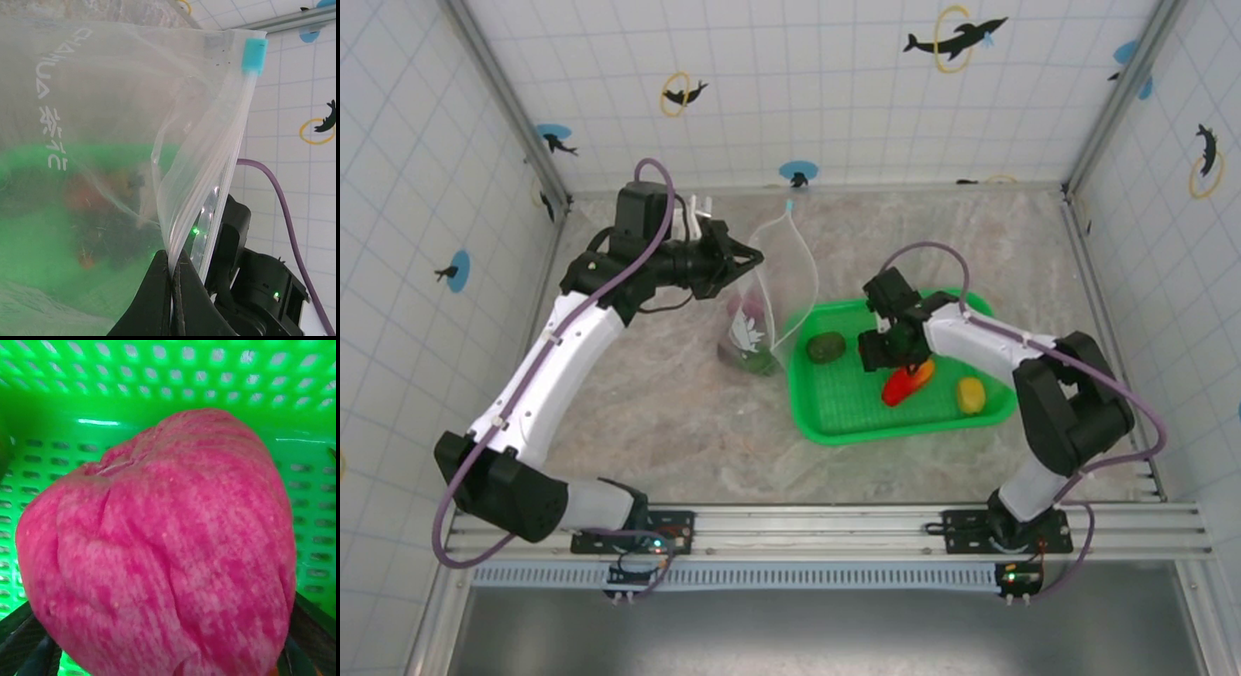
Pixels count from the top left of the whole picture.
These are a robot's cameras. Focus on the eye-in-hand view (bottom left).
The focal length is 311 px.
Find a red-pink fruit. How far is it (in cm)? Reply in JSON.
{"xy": [165, 549], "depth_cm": 6.7}
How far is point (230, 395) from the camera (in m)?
0.096
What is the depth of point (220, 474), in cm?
7.3
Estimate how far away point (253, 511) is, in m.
0.070
